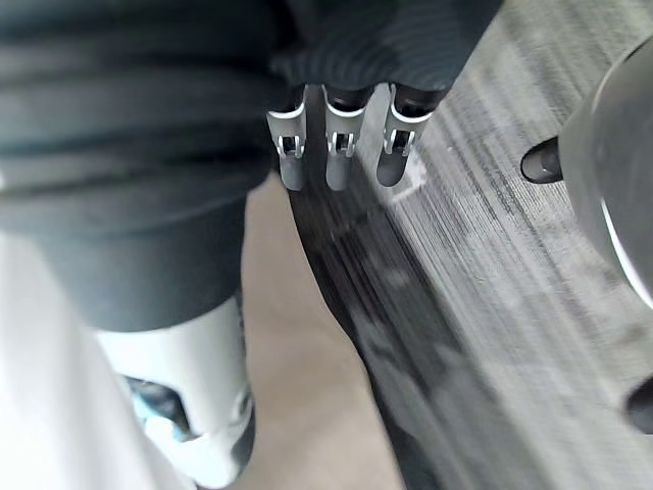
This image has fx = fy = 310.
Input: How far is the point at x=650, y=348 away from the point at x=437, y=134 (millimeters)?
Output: 499 millimeters.
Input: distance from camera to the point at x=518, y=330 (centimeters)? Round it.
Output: 57 centimeters.
